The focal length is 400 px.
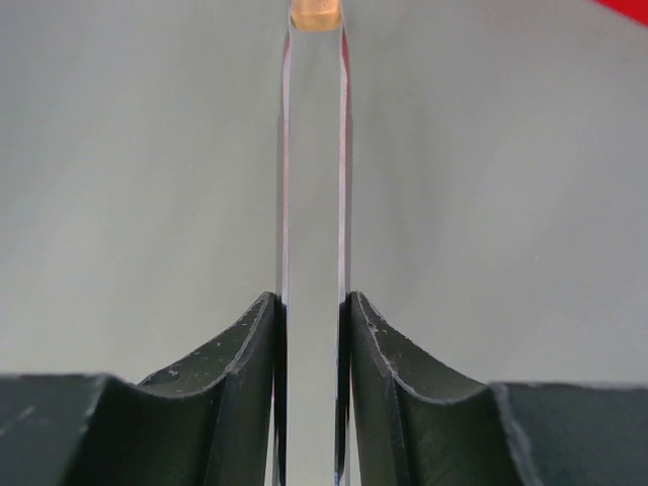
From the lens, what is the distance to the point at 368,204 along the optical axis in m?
0.264

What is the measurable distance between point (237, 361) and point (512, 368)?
0.258 meters

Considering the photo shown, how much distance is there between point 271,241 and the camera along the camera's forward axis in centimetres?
26.9

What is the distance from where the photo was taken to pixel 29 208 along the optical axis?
0.268m

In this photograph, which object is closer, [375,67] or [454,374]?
[454,374]

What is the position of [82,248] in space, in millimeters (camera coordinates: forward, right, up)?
(272, -167, -1)

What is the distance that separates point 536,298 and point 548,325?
0.073ft

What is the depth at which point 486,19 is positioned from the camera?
0.246m

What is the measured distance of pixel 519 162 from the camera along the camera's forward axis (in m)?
0.259

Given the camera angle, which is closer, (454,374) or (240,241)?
(454,374)

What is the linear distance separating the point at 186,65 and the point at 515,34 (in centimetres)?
21.0

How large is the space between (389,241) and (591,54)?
0.571 feet

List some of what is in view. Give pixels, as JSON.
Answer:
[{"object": "tan chocolate", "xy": [316, 14]}]

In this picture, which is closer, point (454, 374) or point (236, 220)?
point (454, 374)

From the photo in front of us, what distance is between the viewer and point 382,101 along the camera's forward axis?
0.254m

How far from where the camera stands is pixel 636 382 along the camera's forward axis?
27.3cm

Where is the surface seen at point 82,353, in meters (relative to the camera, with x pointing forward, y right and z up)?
(0.284, -0.175, -0.078)

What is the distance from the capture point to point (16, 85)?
0.255 meters
